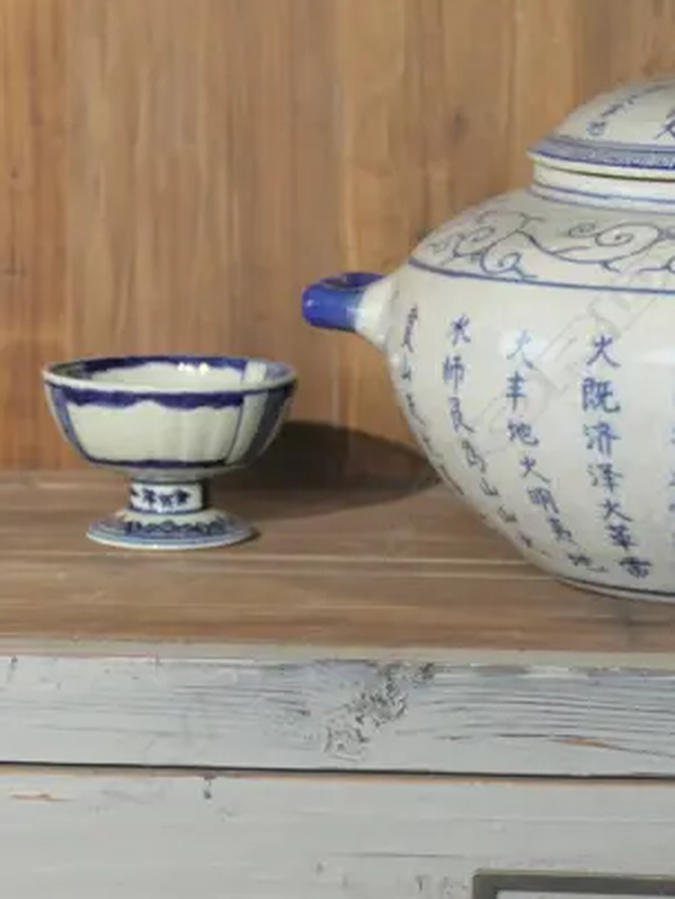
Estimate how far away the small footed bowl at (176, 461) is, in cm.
174.2
